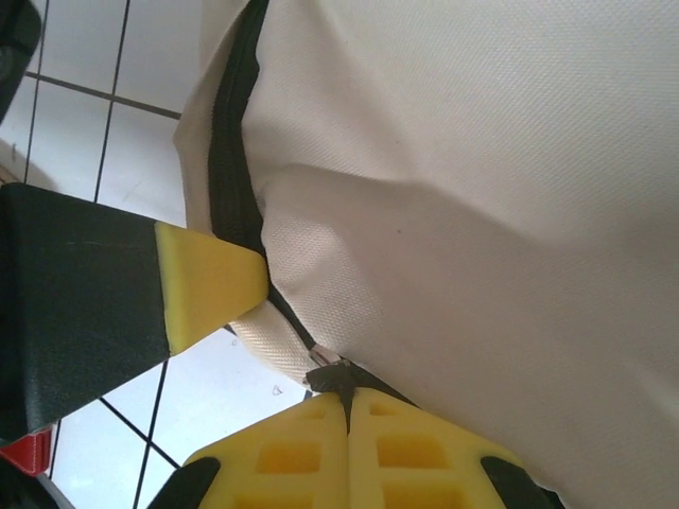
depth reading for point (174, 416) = 0.252 m.
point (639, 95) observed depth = 0.117 m.
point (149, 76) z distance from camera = 0.252 m.
